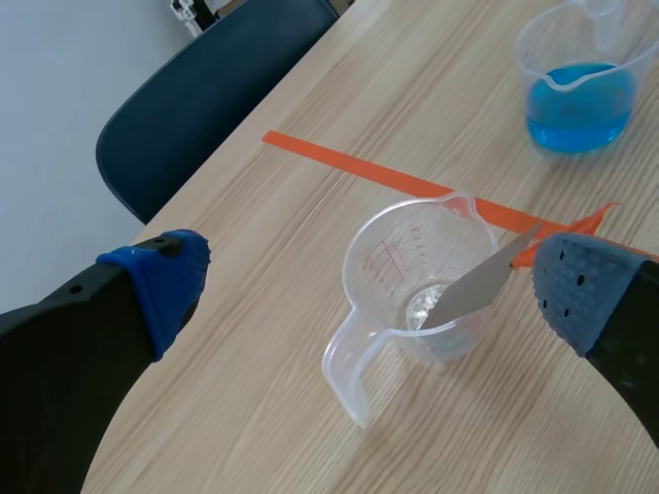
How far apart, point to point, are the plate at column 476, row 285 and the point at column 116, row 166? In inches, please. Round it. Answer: Straight line: 21 in.
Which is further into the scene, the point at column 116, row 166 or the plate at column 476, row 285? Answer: The point at column 116, row 166 is the more distant one.
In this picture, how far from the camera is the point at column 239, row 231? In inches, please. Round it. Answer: It's roughly 18 in from the lens.
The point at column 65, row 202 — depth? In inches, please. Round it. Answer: Looks like 43 in.
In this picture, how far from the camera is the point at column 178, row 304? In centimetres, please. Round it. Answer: Looks like 10 cm.
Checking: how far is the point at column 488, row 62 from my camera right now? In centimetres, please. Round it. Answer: Roughly 44 cm from the viewpoint.
